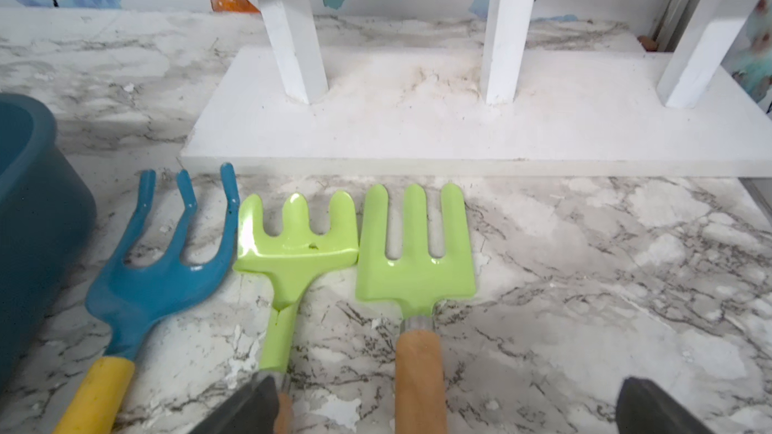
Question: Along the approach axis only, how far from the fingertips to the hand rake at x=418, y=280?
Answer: Close to 11.2 cm.

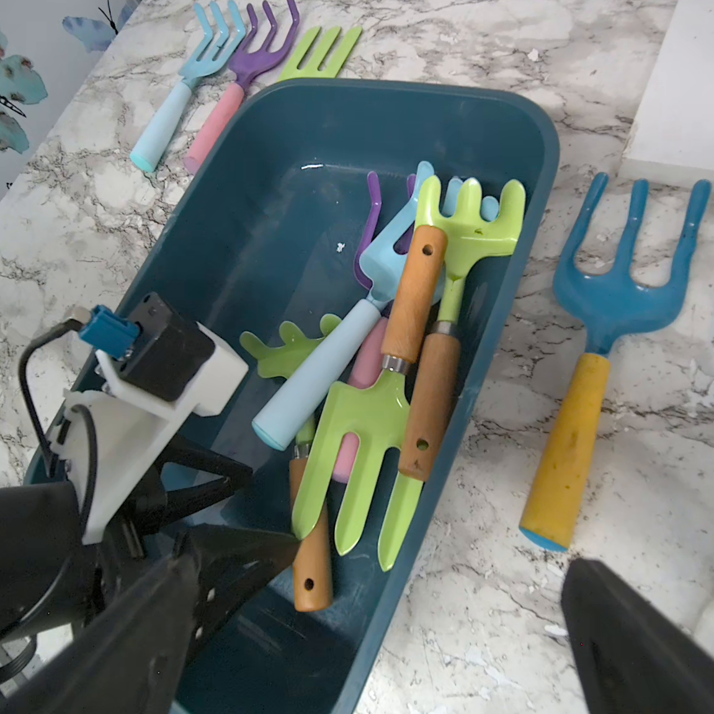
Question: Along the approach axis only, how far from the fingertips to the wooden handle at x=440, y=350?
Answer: Close to 15.4 cm.

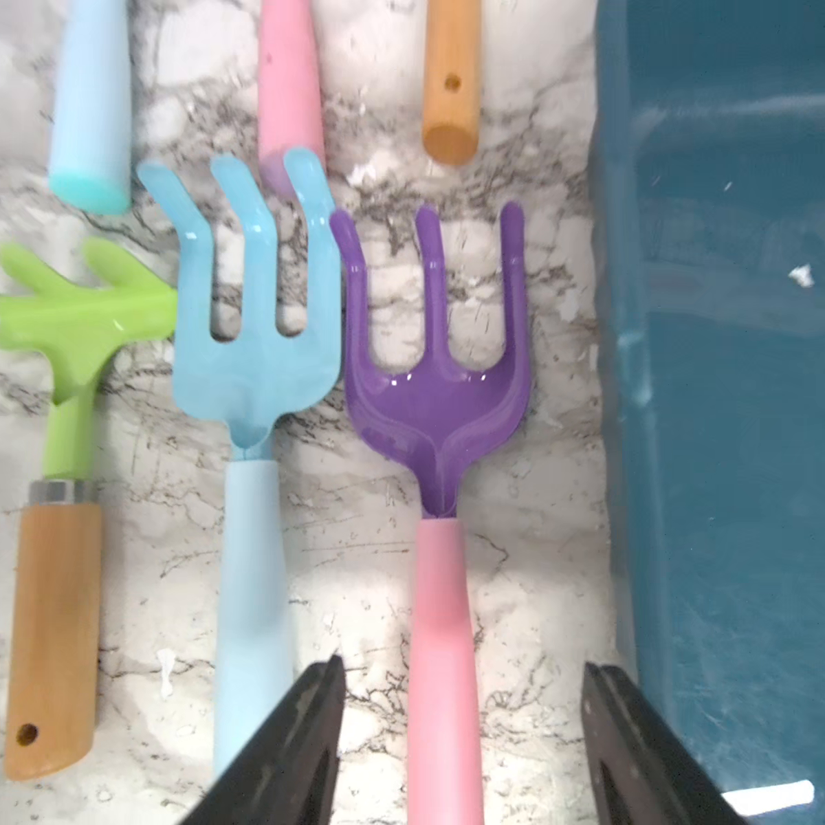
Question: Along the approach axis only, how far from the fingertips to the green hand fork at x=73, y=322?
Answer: Close to 11.1 cm.

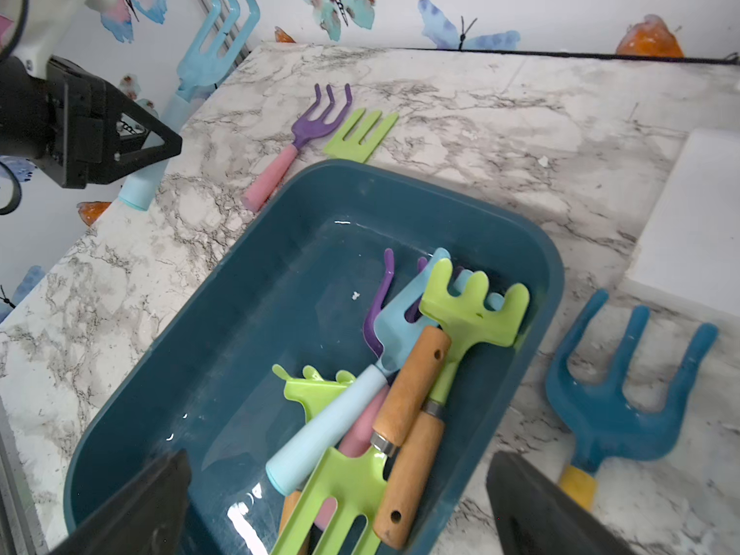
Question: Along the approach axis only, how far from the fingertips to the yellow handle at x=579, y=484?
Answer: Close to 6.3 cm.

